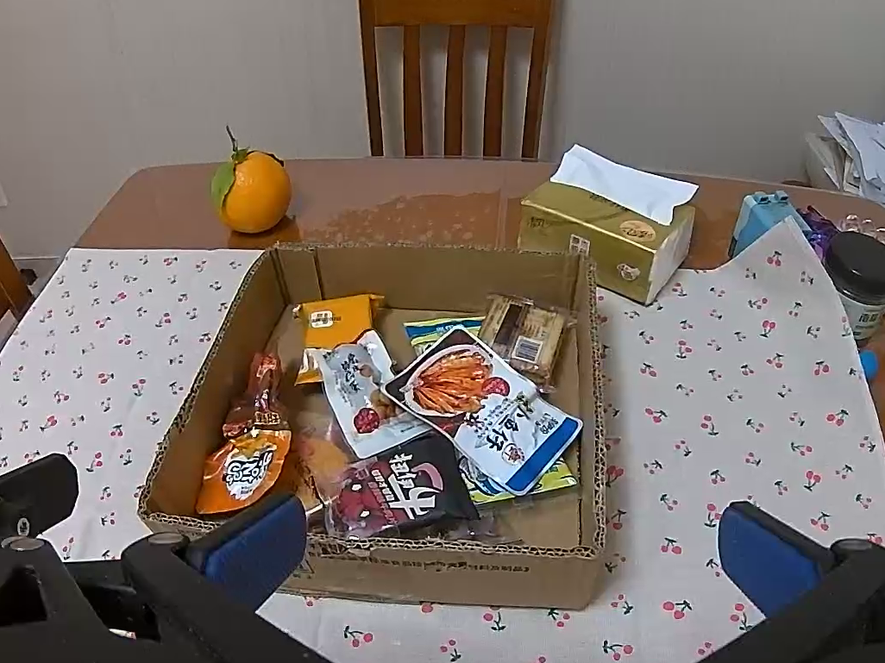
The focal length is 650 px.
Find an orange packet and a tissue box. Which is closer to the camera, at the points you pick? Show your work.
Orange packet: at (241, 472), depth ≈ 37.1 cm
Tissue box: at (634, 254), depth ≈ 51.7 cm
Depths: 37.1 < 51.7
Answer: orange packet
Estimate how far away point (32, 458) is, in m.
0.403
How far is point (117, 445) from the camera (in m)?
0.419
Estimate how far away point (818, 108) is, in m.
1.256
